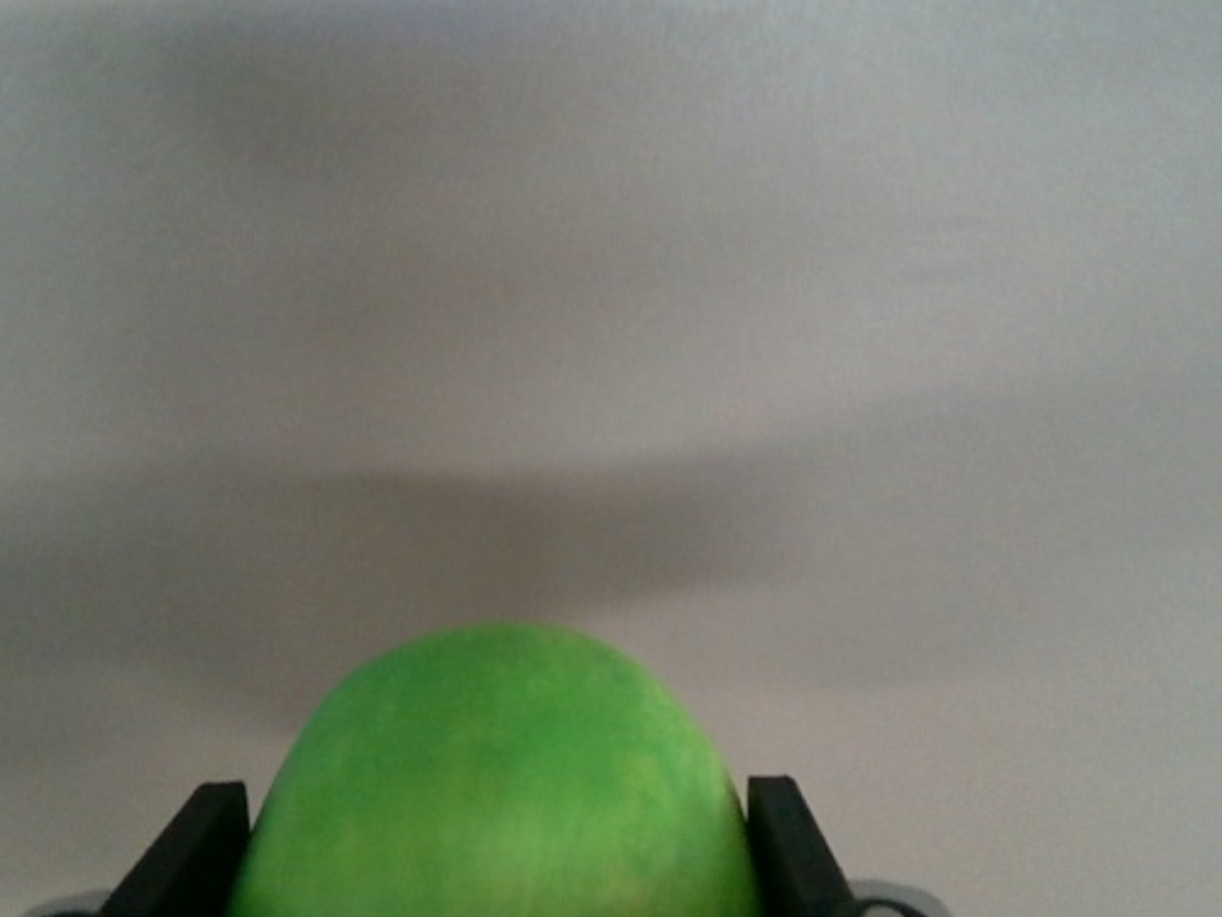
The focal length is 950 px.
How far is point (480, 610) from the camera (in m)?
0.236
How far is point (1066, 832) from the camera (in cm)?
28.1
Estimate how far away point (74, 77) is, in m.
0.176
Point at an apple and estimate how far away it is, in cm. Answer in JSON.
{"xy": [497, 852], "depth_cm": 11.3}
